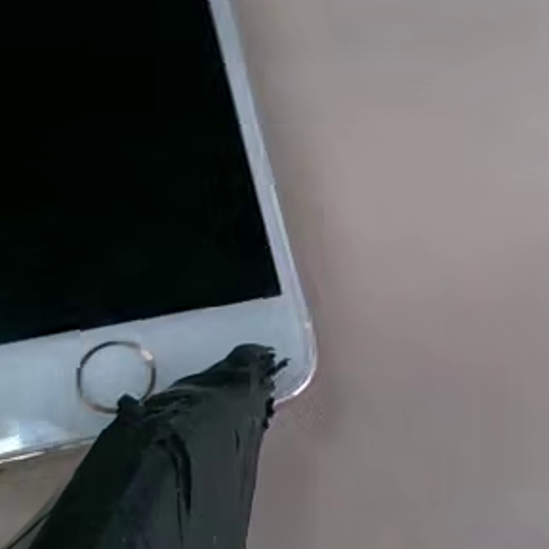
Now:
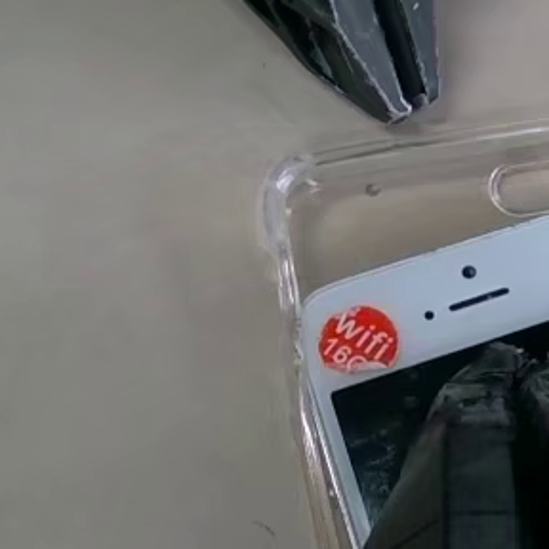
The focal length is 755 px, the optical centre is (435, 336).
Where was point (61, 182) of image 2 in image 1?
out of view
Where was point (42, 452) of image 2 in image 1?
out of view
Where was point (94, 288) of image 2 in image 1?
out of view
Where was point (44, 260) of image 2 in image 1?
out of view
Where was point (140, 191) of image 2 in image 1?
out of view
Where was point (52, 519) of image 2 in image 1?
out of view
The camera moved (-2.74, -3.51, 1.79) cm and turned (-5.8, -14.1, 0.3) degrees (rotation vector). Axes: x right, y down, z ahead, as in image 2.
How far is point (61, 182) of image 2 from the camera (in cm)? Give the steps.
Same point in image 1: out of view, so can't triangulate
Depth by eye ≈ 11.3 cm
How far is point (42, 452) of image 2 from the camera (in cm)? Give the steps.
Same point in image 1: out of view, so can't triangulate
Depth by eye ≈ 10.4 cm
